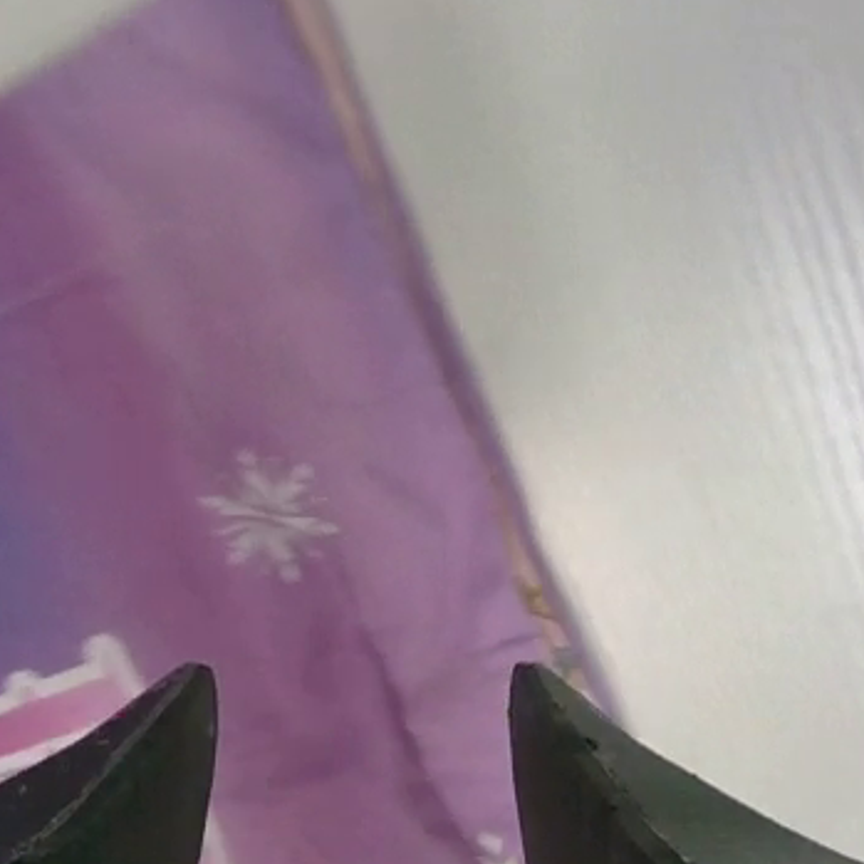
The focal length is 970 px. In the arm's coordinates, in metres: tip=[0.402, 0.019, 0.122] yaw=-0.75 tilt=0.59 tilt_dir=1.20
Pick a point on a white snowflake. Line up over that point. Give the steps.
White snowflake: pixel (271, 526)
Spot straight below the gripper: (462, 496)
Error right in the picture ≈ -0.051 m
Error up in the picture ≈ -0.012 m
Picture right, in the arm's axes = (cos(yaw), sin(yaw)) = (cos(-0.75), sin(-0.75)) = (0.732, -0.682)
Picture up, in the arm's axes = (-sin(yaw), cos(yaw)) = (0.682, 0.732)
Move = error right × picture right + error up × picture up = -0.051 × (0.732, -0.682) + (-0.012) × (0.682, 0.732) = (-0.046, 0.026) m
Target = tip + move = (0.402, 0.019) + (-0.046, 0.026) = (0.356, 0.045) m
Distance to move = √((-0.046)² + 0.026²) = 0.053 m
Lined up already (within 0.02 m)? 0.053 ≥ 0.02, so no
